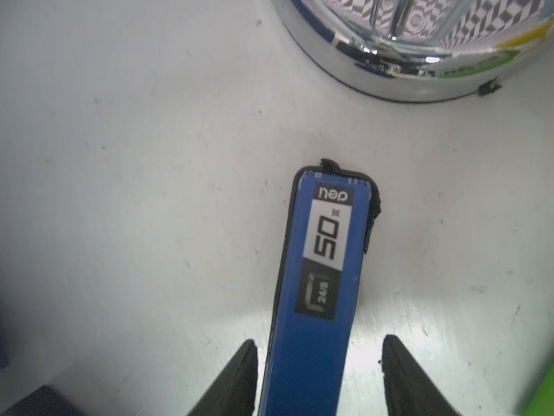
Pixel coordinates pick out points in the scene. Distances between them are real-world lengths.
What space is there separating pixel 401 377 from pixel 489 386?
9.5 cm

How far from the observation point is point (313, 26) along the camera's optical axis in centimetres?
10.5

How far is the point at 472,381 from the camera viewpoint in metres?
0.111

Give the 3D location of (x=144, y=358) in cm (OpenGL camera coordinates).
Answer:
(-7.5, -8.0, -13.8)

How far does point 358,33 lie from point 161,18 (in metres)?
0.102

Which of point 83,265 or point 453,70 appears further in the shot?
point 83,265

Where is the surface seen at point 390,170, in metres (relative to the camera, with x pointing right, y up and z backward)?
(0.058, 0.018, -0.114)

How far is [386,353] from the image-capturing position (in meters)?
0.080

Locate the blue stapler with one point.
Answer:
(320,274)

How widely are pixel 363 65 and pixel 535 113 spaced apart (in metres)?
0.088

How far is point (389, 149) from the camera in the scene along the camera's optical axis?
11.3 centimetres

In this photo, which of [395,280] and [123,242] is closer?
[395,280]

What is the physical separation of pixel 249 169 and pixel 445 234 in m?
0.105

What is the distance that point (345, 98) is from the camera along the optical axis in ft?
0.377

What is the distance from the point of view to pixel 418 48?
0.093 m

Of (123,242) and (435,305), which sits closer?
(435,305)

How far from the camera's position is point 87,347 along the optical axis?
14.4 centimetres

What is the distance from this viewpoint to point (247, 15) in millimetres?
123
